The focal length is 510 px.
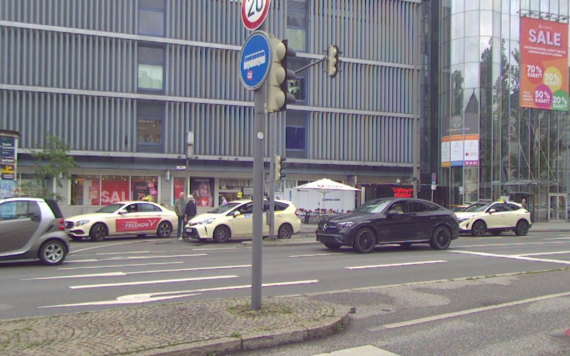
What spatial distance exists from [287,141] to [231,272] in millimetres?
30830

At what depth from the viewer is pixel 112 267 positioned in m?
10.3

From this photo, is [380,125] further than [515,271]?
Yes

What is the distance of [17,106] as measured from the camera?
33.2 m

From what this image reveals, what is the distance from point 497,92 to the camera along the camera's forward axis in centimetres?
4020

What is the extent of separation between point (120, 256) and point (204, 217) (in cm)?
585

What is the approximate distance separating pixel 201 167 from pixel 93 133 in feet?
27.0

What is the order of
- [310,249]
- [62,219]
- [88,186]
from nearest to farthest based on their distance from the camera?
[62,219]
[310,249]
[88,186]

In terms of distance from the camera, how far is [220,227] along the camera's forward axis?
1840 centimetres

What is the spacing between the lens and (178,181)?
39234mm

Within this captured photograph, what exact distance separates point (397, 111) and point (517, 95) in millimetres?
8967

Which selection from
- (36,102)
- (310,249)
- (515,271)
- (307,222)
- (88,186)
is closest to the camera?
(515,271)

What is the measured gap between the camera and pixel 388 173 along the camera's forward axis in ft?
147

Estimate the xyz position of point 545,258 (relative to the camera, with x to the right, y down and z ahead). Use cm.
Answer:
(628, 187, 1272)

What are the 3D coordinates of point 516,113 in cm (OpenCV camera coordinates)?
(1786, -480, 4091)

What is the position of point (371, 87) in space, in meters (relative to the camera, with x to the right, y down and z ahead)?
(6.97, -7.10, 42.44)

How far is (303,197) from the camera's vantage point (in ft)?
138

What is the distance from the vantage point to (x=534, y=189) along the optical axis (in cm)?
4125

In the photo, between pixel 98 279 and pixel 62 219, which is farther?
pixel 62 219

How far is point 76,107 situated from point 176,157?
297 inches

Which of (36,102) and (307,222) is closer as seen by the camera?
(307,222)

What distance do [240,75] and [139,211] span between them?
48.6ft

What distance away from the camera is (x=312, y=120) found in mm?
40396
